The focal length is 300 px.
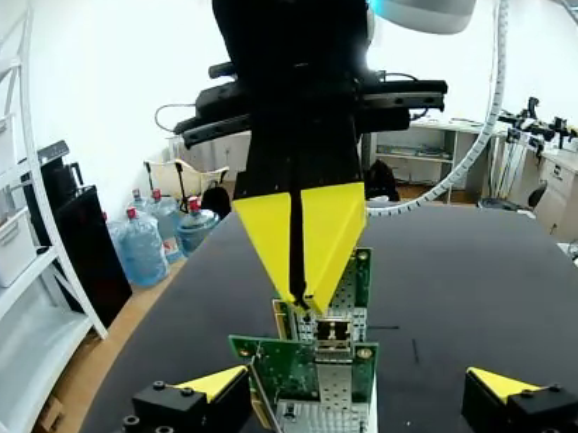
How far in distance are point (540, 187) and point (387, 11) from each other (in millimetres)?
1469

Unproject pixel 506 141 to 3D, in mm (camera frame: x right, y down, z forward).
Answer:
(1717, -705, 1895)

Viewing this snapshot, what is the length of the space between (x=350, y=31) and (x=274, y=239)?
10.5 centimetres

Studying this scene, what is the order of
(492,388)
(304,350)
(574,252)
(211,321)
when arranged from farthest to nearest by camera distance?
(574,252), (211,321), (304,350), (492,388)

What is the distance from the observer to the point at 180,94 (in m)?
2.711

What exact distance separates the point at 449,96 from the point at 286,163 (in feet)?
9.741

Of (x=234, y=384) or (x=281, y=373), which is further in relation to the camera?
(x=281, y=373)

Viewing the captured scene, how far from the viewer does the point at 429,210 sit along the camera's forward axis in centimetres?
57.4

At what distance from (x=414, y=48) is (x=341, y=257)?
9.784ft

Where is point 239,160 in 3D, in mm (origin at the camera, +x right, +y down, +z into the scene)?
(-565, -626, 3270)

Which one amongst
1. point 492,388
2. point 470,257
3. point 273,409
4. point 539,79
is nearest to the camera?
point 492,388

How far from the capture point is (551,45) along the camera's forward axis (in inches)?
67.37

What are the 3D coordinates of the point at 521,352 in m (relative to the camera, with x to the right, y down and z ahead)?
(0.249, 0.143, 0.223)

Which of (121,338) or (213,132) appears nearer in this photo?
(213,132)

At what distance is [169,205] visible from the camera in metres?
1.890

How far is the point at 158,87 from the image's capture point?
237.8cm

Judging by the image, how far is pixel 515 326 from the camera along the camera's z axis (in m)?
0.259

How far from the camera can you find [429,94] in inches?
4.91

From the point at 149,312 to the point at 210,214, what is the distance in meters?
1.309

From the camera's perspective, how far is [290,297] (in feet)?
0.322

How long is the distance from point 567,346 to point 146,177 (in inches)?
107.36

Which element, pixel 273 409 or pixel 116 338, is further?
pixel 116 338

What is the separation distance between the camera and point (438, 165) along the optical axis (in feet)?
8.549
